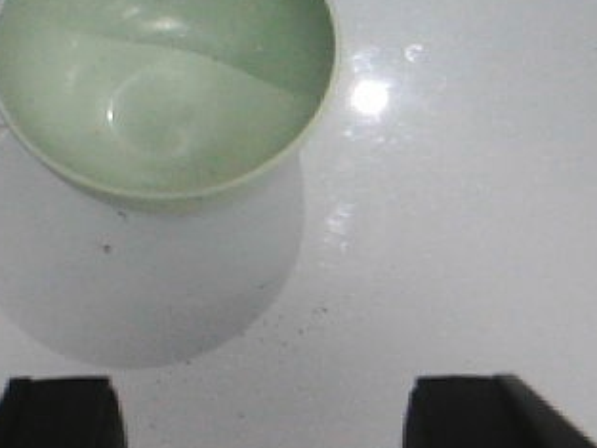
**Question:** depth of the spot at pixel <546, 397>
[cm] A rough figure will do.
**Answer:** About 37 centimetres

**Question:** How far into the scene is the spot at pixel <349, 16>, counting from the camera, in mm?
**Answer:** About 436 millimetres

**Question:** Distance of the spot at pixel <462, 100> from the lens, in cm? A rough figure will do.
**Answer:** About 42 centimetres

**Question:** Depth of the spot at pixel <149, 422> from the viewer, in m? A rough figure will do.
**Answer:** About 0.35 metres

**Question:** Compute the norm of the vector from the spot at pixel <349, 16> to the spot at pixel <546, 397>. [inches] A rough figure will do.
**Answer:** About 7 inches

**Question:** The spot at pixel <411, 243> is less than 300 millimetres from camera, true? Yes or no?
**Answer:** No

